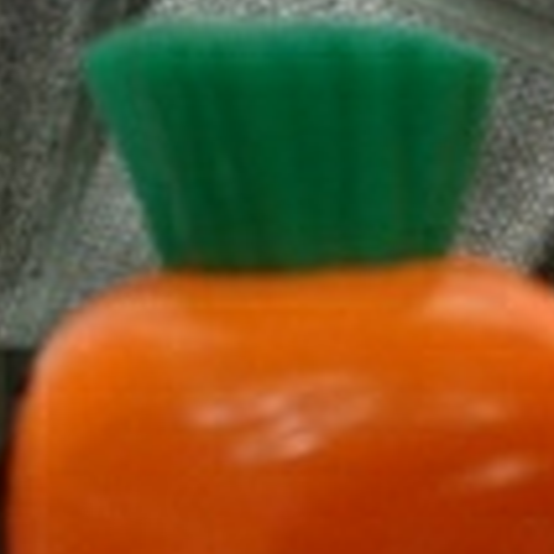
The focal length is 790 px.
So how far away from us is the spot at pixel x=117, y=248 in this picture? ~8.0 inches
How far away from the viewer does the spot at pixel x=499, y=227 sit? ~7.9 inches
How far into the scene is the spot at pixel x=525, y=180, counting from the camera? ~7.9 inches
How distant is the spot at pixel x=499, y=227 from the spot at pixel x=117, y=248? ~3.8 inches
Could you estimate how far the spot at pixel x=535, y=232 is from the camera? ~8.0 inches
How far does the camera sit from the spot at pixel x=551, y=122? ~8.0 inches
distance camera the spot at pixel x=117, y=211 ~8.0 inches
